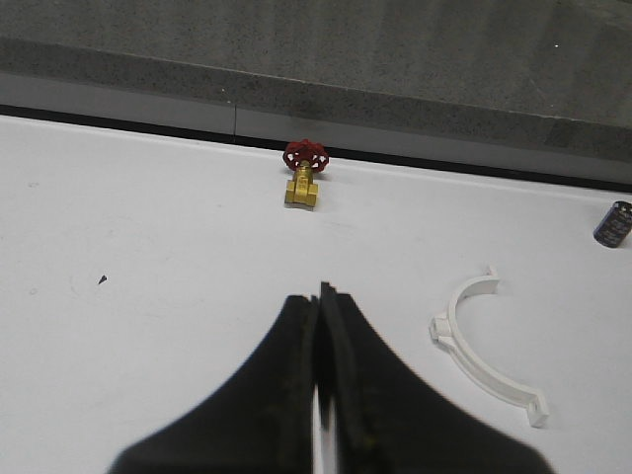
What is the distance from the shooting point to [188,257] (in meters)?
0.445

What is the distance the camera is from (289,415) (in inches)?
2.73

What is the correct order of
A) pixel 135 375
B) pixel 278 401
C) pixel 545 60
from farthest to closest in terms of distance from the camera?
pixel 545 60, pixel 135 375, pixel 278 401

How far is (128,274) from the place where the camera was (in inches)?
16.56

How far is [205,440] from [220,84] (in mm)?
516

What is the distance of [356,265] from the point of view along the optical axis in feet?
1.546

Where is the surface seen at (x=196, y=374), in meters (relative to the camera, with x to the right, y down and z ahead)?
(-0.089, 0.118, 0.360)

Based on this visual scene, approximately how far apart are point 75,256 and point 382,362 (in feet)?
1.334

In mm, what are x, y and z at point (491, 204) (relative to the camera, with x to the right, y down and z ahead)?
(207, -12, 576)

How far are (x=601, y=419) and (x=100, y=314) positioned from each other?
403 millimetres

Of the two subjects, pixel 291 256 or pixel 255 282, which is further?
pixel 291 256

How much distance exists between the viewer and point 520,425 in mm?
370

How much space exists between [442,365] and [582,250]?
24.3 centimetres

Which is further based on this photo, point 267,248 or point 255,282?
point 267,248

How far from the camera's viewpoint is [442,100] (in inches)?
21.58

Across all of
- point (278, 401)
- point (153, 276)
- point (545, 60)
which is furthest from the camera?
point (545, 60)

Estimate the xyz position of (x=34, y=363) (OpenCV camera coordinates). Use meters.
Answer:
(-0.201, 0.106, 0.348)

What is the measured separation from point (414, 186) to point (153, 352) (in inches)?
13.80

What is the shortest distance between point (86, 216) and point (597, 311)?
1.628 ft

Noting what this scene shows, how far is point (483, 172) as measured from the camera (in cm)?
62.0

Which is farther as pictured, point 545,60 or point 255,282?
point 545,60

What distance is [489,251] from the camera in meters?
0.513

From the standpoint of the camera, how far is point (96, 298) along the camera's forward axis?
0.396 m
